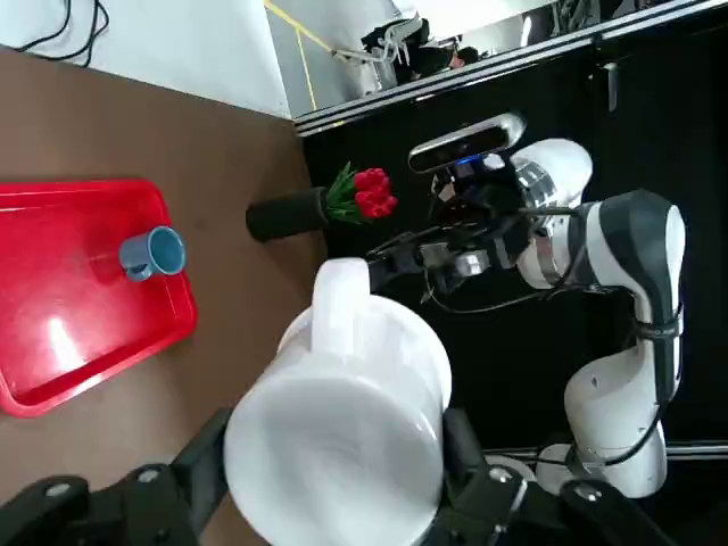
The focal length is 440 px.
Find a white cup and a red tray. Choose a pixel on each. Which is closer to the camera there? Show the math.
White cup: pixel (334, 435), depth ~ 11.9 cm
Red tray: pixel (80, 323), depth ~ 59.4 cm
Compare the depths: 11.9 < 59.4
Closer to the camera: white cup
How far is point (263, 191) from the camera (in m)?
1.11
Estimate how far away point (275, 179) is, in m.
1.18
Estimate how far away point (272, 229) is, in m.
1.01
